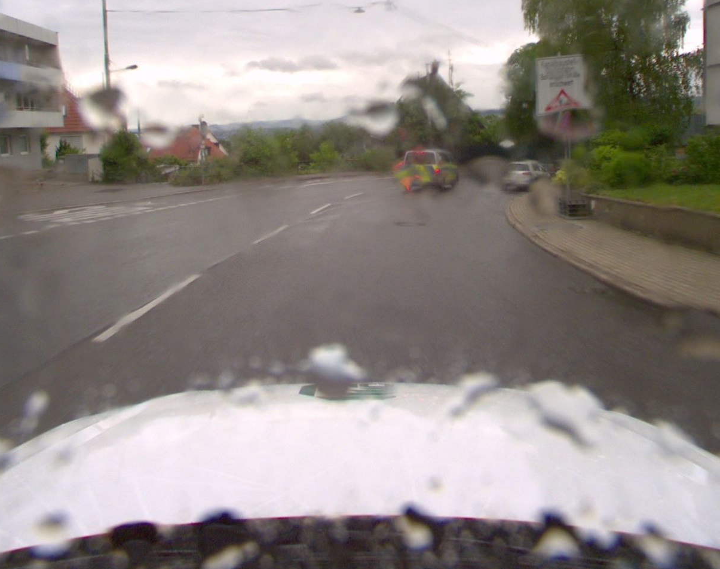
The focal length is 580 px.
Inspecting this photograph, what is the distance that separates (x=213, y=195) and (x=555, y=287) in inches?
749

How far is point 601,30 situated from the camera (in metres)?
28.4

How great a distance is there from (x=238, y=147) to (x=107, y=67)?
8.66 meters

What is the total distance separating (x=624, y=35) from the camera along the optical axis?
28123mm

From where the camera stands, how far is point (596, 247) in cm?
980

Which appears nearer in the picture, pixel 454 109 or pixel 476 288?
pixel 476 288

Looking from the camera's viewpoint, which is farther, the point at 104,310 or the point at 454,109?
the point at 454,109

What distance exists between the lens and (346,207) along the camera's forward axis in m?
19.2

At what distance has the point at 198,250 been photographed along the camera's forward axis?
10272 millimetres

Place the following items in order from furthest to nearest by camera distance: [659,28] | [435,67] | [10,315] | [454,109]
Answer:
[435,67] → [454,109] → [659,28] → [10,315]

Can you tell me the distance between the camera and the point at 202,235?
12171 mm

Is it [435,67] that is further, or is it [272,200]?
[435,67]

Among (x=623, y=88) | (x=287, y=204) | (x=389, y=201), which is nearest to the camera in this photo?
(x=287, y=204)

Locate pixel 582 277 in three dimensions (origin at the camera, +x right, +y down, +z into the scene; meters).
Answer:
(2.93, -0.13, 7.93)

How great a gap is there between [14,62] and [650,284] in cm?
3992

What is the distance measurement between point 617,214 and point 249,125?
26.2 m

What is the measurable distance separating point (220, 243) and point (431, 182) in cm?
1674

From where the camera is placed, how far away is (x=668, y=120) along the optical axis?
29.1 meters

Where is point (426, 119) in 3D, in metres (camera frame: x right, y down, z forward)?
(5.44, -13.38, 46.22)

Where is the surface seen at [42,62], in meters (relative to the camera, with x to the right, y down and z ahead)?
(-21.83, -14.84, 36.81)

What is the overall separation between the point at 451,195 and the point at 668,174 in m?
12.0

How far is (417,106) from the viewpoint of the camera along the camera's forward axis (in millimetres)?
47635

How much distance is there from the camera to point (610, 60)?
3097cm
